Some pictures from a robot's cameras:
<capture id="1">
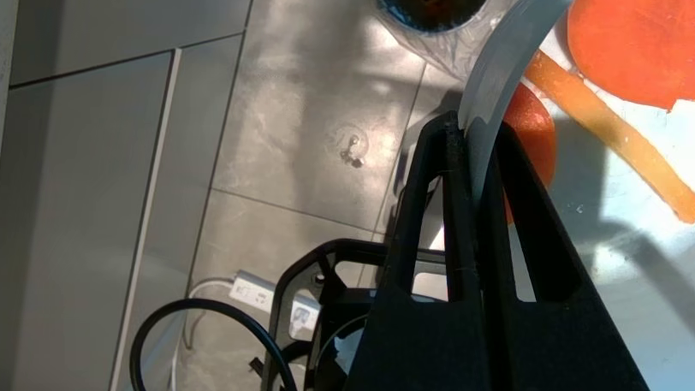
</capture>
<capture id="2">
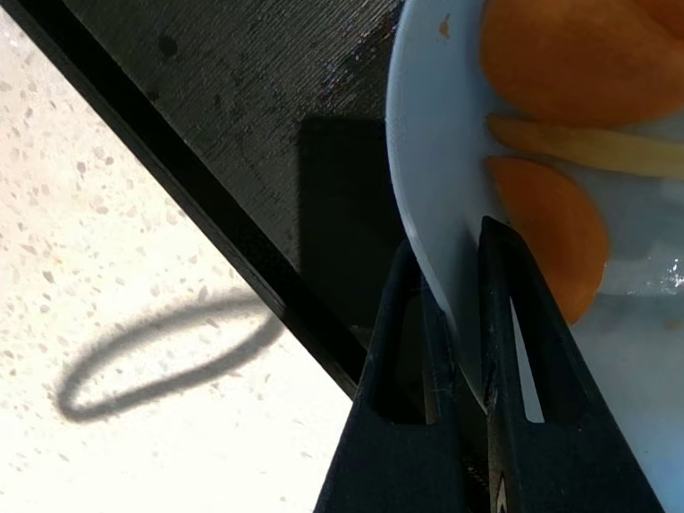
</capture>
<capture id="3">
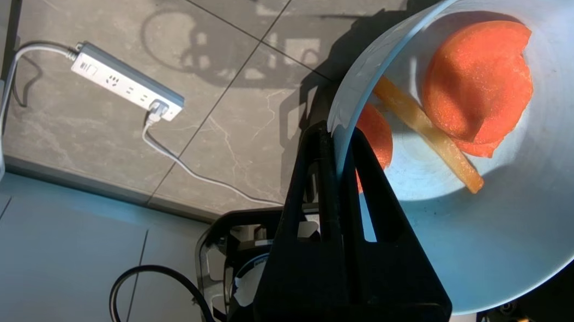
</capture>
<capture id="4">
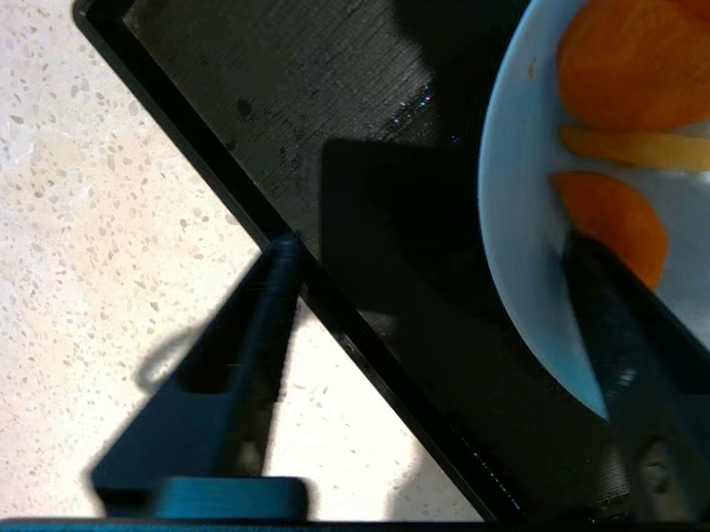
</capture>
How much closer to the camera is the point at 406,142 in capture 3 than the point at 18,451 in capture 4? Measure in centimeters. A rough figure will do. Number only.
15
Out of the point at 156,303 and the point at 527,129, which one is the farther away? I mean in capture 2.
point at 156,303
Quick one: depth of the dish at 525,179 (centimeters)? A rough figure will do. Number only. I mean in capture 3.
15
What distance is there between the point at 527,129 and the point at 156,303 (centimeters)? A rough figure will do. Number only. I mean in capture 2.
13
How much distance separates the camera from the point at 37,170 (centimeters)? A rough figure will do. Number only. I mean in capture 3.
96
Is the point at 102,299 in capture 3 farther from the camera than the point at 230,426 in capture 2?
Yes.
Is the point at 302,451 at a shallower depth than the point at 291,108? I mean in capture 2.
No.
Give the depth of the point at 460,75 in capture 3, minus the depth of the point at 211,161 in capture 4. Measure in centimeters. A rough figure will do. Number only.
-4
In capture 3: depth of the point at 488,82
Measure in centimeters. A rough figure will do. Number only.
13
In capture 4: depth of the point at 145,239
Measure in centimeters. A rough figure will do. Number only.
20
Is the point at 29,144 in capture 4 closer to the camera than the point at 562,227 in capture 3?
No.
